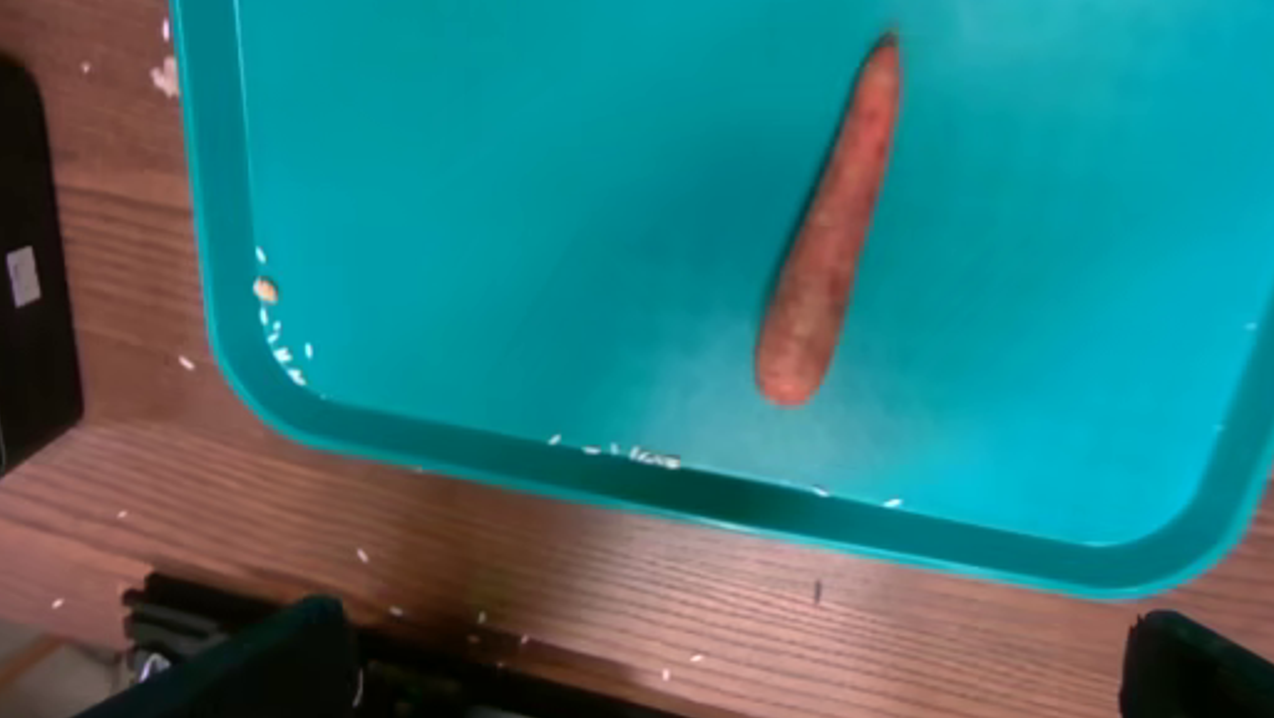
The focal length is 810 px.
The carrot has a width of 2.1 cm.
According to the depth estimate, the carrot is 27.4 cm from the camera.
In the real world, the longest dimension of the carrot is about 12.9 cm.
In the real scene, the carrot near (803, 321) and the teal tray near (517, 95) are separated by 13.1 cm, point to point.
